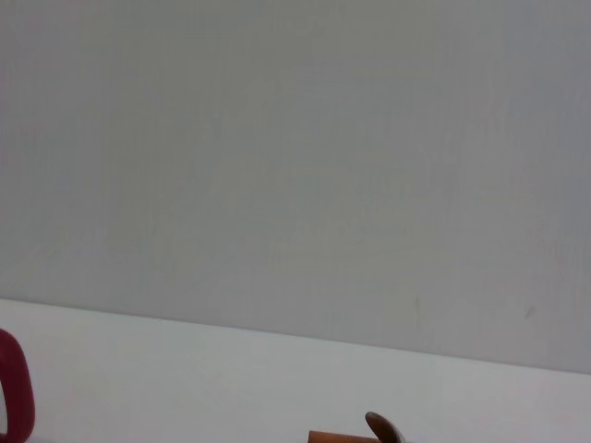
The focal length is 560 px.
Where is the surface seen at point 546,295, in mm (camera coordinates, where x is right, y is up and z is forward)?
(192, -57, 443)

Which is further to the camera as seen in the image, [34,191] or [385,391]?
[34,191]

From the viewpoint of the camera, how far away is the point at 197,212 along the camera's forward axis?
18.28 inches

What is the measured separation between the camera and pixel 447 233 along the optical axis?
44.2 centimetres

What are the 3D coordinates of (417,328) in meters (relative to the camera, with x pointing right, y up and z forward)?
(0.095, -0.087, 0.462)

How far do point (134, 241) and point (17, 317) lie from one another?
0.113 m

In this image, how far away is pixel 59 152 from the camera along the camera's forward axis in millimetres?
470

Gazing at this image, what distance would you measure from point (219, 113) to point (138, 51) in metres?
0.079

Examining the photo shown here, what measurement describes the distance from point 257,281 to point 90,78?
212mm

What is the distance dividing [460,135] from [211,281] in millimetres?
234

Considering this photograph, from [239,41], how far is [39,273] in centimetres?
26.9

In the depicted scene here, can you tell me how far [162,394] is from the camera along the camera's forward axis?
1.178ft

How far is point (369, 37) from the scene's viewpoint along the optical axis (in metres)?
0.416

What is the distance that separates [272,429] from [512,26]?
31.9 centimetres

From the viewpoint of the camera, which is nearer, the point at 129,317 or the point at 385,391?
the point at 385,391

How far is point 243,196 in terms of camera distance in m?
0.456

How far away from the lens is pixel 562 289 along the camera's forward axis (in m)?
0.441

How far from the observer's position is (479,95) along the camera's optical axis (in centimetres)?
41.6

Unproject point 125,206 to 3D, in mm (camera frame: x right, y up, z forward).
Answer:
(-149, 14, 472)

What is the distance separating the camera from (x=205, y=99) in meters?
0.442
